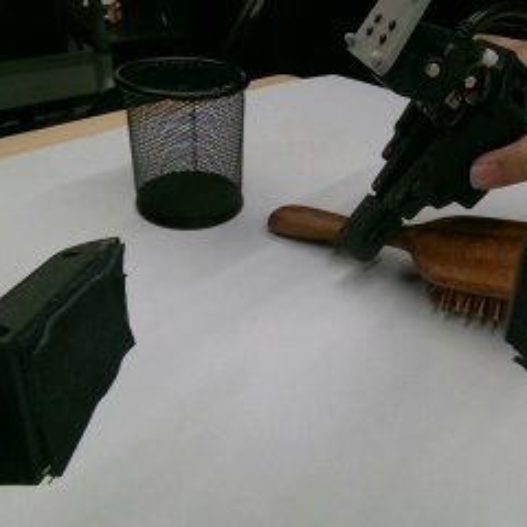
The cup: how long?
12.5 centimeters
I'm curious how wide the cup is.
7.5 centimeters
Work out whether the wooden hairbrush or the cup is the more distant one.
the cup
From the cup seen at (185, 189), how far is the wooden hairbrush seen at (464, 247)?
18.5 centimeters
